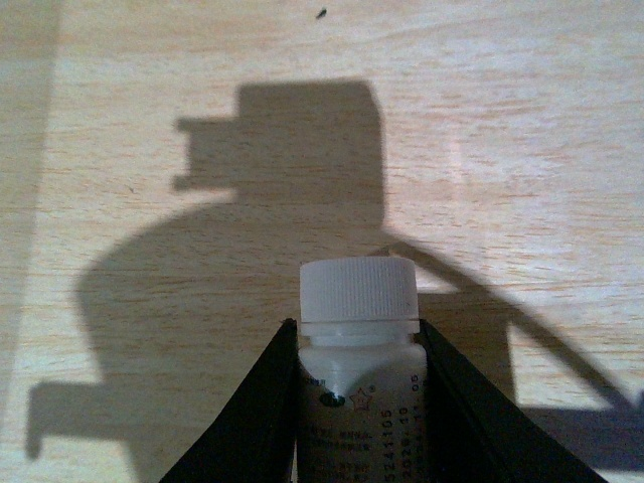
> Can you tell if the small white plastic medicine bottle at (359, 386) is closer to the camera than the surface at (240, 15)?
Yes.
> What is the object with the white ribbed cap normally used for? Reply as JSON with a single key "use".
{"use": "storing small contents such as pills or liquid"}
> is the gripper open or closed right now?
Closed around the bottle
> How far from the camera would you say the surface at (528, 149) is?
113 mm.
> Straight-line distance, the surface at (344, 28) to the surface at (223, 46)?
40 mm.
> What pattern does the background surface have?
It has a light wood grain with thin streaks running across it.
